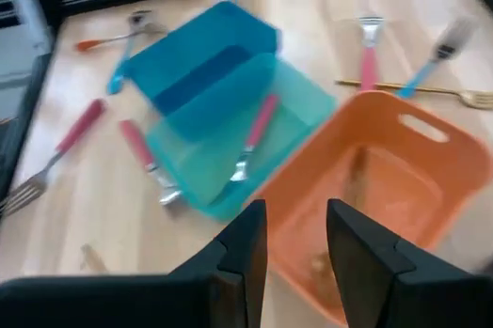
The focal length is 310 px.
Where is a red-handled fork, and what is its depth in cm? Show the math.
Location: (30, 191)
Opposite edges: (6, 213), (105, 106)
Span in pixels = sqrt((105 - 6)^2 + (213 - 106)^2) = 146 px
True span ≈ 19.0 cm
Depth = focal length * true span / span in pixels = 310 * 19.0 / 146 = 40.3 cm
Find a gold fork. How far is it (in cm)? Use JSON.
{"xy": [479, 100], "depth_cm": 37.7}
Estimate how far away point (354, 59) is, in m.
0.444
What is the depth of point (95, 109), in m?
0.447
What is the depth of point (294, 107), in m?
0.406
